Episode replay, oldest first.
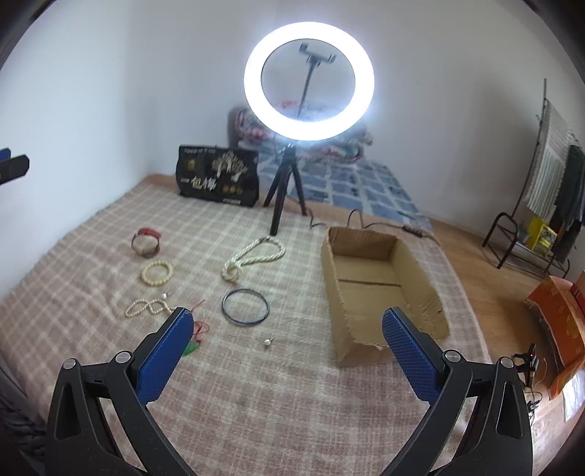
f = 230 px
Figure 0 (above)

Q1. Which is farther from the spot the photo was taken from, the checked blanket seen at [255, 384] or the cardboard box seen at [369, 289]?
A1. the cardboard box

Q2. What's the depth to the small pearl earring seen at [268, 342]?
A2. 27 centimeters

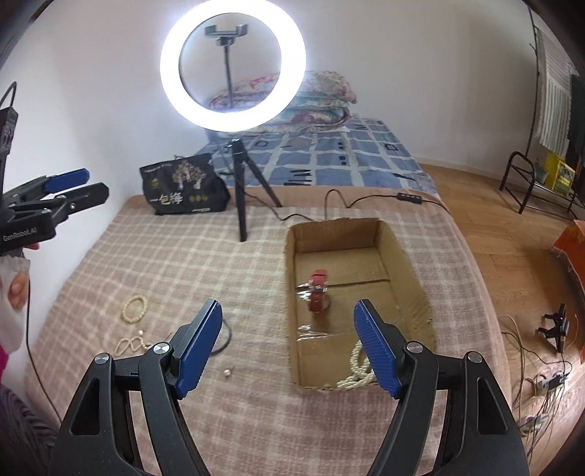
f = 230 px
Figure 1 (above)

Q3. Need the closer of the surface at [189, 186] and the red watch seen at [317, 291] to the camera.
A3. the red watch seen at [317, 291]

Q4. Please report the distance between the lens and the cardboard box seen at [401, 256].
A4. 30 centimeters

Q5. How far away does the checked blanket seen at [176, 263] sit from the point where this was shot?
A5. 42 centimeters

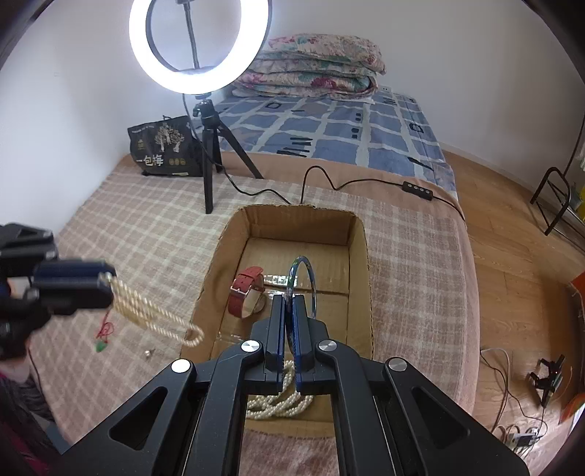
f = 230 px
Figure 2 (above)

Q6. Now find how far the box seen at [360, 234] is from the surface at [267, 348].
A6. 22 centimeters

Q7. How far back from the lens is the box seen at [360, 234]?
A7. 27 centimeters

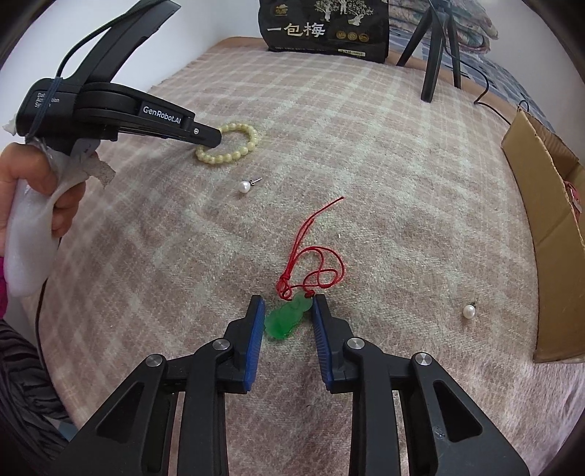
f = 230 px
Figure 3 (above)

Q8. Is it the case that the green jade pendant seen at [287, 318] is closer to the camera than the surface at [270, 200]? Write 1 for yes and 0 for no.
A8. 1

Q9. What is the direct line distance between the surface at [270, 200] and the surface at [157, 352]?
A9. 13 centimeters

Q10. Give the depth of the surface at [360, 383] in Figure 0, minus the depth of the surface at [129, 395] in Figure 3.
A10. 20 centimeters

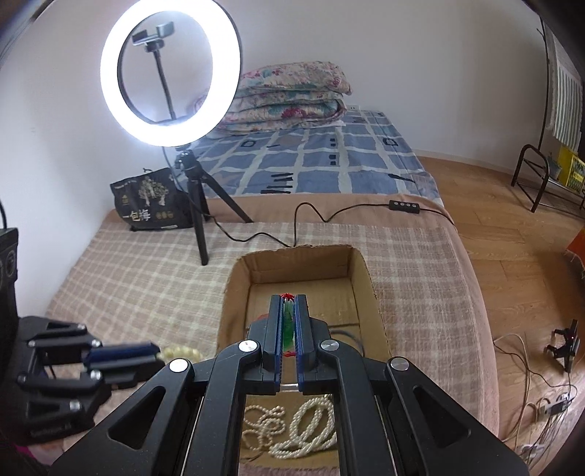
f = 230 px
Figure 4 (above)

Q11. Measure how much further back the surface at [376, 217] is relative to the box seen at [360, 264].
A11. 14 centimeters

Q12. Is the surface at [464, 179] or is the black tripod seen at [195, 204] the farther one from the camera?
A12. the surface at [464, 179]

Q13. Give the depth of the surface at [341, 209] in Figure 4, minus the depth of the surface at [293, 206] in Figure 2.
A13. 15 centimeters

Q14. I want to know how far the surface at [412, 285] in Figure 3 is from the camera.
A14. 12 centimeters

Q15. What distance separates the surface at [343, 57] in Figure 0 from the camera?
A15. 32 centimeters

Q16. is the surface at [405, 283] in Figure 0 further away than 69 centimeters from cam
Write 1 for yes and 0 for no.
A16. 0

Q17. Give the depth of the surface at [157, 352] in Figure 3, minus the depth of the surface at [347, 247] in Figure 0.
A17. -33 centimeters

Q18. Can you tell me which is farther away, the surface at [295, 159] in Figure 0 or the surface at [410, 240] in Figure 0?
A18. the surface at [410, 240] in Figure 0

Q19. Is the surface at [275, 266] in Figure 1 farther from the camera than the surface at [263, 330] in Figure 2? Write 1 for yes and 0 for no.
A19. 1

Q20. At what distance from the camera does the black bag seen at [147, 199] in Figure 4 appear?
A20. 45 centimeters

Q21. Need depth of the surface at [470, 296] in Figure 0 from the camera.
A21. 88 centimeters

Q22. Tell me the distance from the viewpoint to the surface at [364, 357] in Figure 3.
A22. 7 centimeters

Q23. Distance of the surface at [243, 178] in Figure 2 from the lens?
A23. 45 centimeters

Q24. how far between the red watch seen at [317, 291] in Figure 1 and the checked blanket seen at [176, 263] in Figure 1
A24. 30 centimeters

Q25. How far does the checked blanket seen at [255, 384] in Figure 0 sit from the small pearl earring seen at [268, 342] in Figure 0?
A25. 6 centimeters

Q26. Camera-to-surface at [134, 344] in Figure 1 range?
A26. 28 centimeters

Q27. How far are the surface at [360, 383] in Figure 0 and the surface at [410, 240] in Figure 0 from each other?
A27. 45 centimeters

